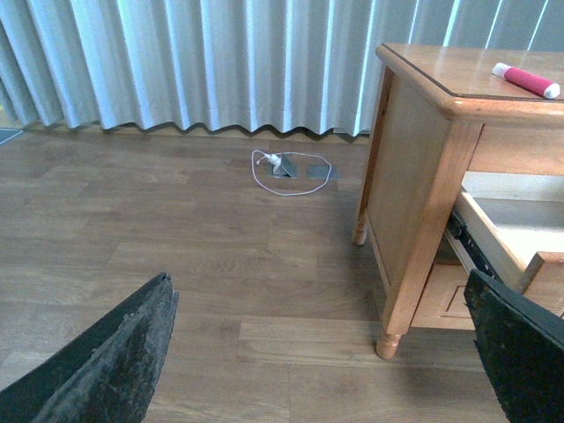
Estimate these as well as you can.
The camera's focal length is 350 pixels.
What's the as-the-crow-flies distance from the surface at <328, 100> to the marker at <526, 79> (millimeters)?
1211 millimeters
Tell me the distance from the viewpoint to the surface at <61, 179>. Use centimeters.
125.8 centimeters
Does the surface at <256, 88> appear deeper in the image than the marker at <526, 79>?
Yes
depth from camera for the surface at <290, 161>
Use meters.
1.446 meters
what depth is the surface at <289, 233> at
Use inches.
40.9 inches
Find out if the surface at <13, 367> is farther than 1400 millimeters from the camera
No
